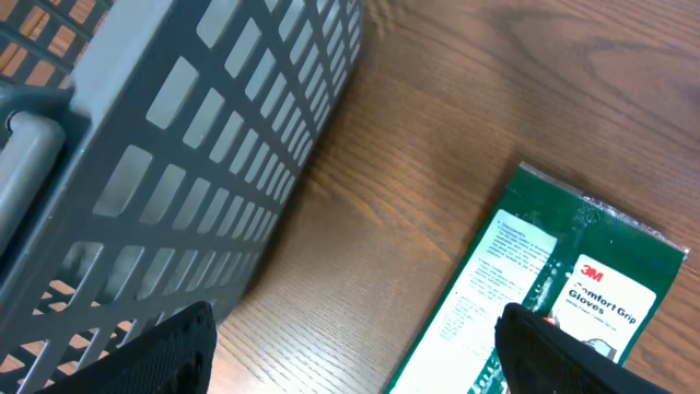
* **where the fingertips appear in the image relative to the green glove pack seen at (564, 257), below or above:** below
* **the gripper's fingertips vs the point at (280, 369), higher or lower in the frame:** higher
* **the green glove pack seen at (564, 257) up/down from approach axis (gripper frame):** 94 millimeters down
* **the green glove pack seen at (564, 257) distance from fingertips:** 251 millimeters
